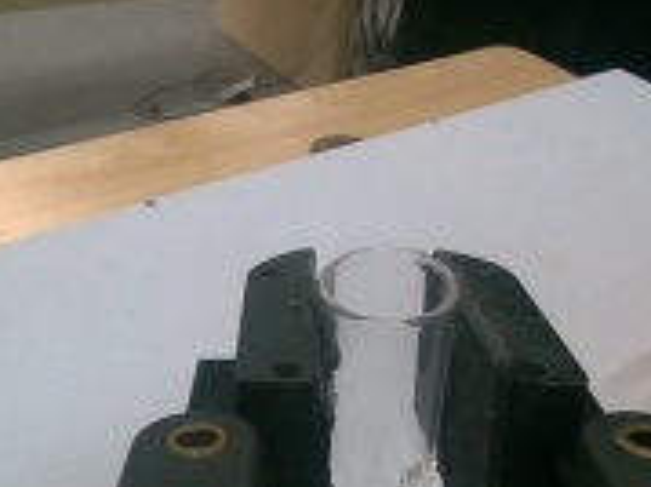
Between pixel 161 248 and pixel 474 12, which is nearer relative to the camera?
pixel 161 248

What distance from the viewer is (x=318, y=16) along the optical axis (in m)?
1.935

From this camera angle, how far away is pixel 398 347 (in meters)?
0.084

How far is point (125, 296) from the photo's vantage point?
332 millimetres

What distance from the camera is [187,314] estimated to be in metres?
0.328

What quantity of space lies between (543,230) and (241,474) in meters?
0.370

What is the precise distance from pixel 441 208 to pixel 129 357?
19.3cm

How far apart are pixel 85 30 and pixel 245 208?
195.1 centimetres

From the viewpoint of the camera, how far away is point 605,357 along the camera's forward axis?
0.340 metres

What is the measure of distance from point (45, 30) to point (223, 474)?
2267mm

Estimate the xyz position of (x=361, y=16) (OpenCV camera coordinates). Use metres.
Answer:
(0.081, -0.515, 1.854)

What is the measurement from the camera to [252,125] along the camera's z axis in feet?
1.675

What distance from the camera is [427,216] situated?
414 millimetres

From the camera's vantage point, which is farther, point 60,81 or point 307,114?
point 60,81

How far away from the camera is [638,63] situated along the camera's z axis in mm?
1285

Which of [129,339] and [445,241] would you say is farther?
[445,241]

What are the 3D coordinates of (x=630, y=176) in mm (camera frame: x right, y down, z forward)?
(180, -39, 478)
